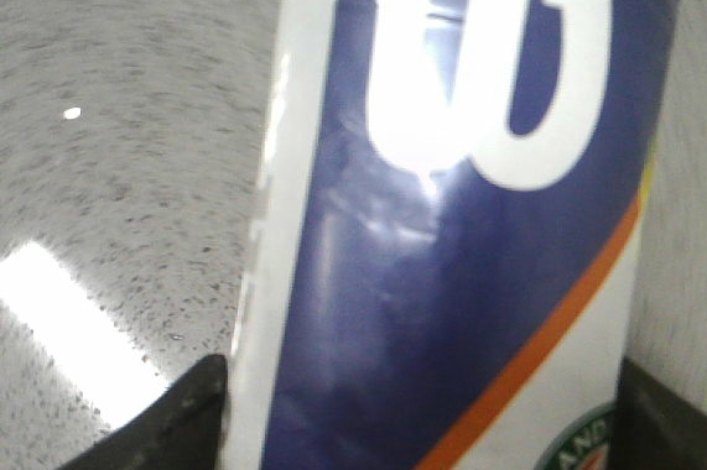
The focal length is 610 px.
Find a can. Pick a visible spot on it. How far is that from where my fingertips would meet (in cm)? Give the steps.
Where the fingertips would meet: at (408, 392), depth ≈ 11.7 cm
Can: at (430, 332), depth ≈ 7.4 cm
Forward = object depth − fingertip depth = 7.4 − 11.7 = -4.3 cm
Right of the fingertips ≈ 0.2 cm
Down from the fingertips ≈ -1.9 cm
Total distance = √(forward² + right² + down²) = √((-4.3)² + 0.2² + (-1.9)²) = 4.7 cm
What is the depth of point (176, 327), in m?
0.246
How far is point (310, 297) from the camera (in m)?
0.073
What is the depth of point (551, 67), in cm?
7.3
